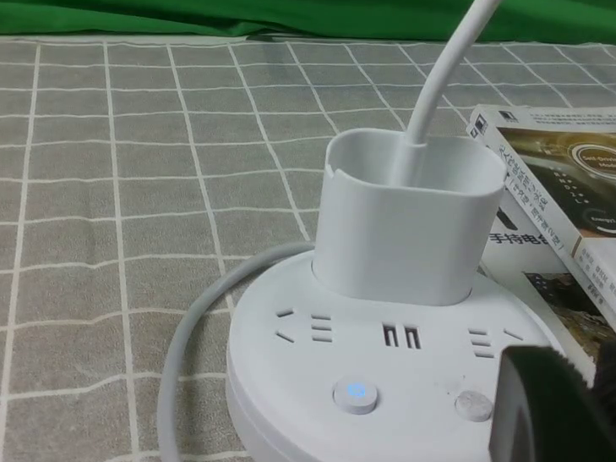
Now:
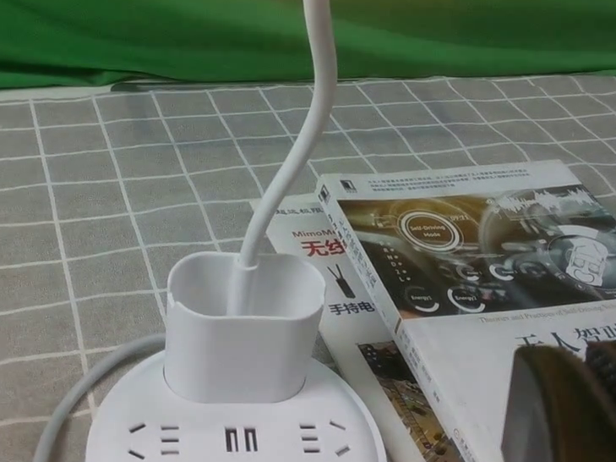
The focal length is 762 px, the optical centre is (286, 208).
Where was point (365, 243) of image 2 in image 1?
[533, 166]
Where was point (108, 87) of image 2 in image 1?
[243, 37]
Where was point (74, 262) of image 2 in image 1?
[211, 179]
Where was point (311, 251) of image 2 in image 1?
hidden
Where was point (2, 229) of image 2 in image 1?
[139, 146]
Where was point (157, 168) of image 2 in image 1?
[294, 106]
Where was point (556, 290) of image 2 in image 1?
out of view
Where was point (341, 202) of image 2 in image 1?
[502, 129]
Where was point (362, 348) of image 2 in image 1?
[529, 276]
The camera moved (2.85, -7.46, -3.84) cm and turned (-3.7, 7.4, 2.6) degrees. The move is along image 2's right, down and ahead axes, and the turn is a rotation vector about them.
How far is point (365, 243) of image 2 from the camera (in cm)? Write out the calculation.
Same point in image 1: (533, 166)
Lens distortion: small
Without the rotation = (533, 166) rotated by (3.7, -7.4, -2.6) degrees = (426, 110)
Disparity in y = 110 - 243 = -133 px
Pixels from centre = 110 - 208 = -98 px
Depth = (focal length * move down - pixels from centre * move ahead) / disparity = (762 * (-7.46) - (-98) * (-3.84)) / (-133) = (-5684.52 - 376.32) / (-133) = -6060.84 / (-133) = 45.6 cm
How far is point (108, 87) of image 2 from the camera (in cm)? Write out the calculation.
Same point in image 1: (243, 37)
Lens distortion: small
Without the rotation = (243, 37) rotated by (3.7, -7.4, -2.6) degrees = (132, -14)
Disparity in y = -14 - 87 = -101 px
Pixels from centre = -14 - 208 = -222 px
Depth = (focal length * move down - pixels from centre * move ahead) / disparity = (762 * (-7.46) - (-222) * (-3.84)) / (-101) = (-5684.52 - 852.48) / (-101) = -6537 / (-101) = 64.7 cm
